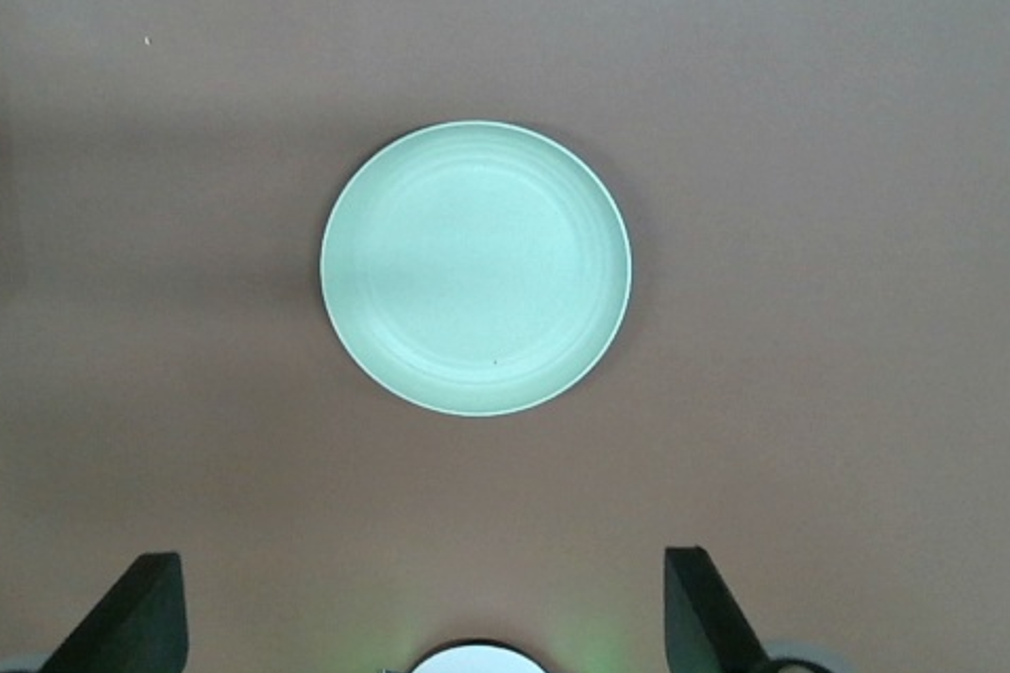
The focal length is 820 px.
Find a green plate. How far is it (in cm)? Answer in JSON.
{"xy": [476, 263], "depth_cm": 60.7}
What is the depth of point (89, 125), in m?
0.594
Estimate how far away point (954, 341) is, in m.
0.621
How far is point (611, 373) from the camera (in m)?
0.639
